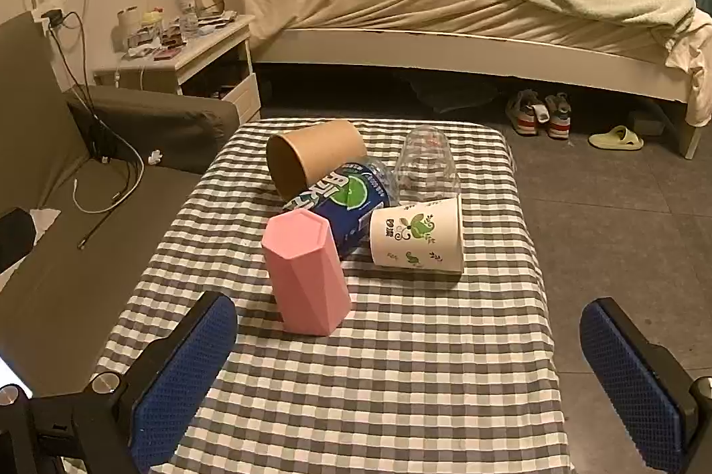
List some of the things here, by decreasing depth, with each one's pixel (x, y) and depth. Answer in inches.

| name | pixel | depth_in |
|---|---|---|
| sneaker | [525, 110] | 60.9 |
| sneaker | [558, 106] | 59.9 |
| green slipper | [621, 137] | 59.7 |
| white nightstand | [219, 59] | 52.1 |
| brown paper cup | [297, 160] | 18.2 |
| clear plastic cup | [426, 171] | 17.9 |
| blue plastic bottle | [347, 197] | 14.7 |
| white paper cup | [428, 235] | 13.6 |
| pink hexagonal vase | [311, 294] | 11.6 |

